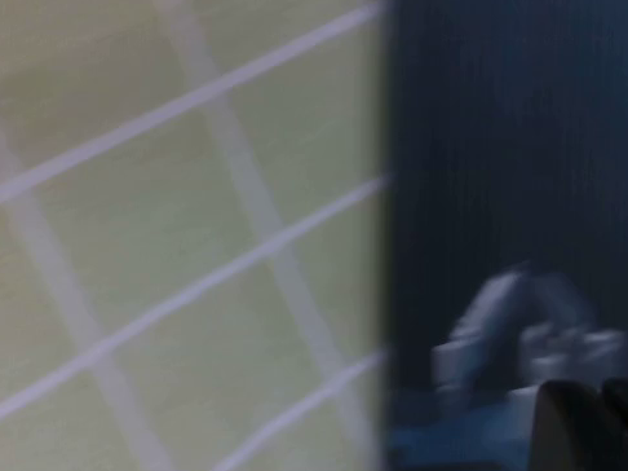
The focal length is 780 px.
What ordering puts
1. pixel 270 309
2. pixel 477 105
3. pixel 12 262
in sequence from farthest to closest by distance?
1. pixel 477 105
2. pixel 270 309
3. pixel 12 262

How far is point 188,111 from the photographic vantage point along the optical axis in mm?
211

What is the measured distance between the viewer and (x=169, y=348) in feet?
0.678

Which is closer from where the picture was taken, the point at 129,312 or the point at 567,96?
the point at 129,312

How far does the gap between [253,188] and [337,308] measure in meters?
0.042

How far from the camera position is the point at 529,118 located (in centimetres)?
24.6

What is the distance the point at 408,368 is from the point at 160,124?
9.9 centimetres

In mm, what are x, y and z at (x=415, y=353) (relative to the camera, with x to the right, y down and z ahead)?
(30, 35, 228)

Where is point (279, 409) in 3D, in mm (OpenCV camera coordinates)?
(-9, 48, 214)

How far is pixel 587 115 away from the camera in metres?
0.252

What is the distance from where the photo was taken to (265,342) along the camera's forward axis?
0.214 meters

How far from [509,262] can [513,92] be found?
52mm

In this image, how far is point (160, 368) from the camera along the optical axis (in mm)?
206

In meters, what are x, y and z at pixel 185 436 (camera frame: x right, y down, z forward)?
(-0.034, 0.054, 0.207)

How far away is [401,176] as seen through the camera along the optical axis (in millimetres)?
231

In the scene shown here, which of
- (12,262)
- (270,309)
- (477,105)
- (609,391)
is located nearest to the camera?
(609,391)

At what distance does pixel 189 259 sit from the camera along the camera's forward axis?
210 millimetres

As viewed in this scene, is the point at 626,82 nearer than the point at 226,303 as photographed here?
No

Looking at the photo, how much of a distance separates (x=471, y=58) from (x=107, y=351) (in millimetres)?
137

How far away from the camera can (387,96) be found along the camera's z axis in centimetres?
23.1

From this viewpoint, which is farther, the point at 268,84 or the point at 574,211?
the point at 574,211

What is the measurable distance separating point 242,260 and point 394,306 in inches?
1.85

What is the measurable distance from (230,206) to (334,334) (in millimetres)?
47
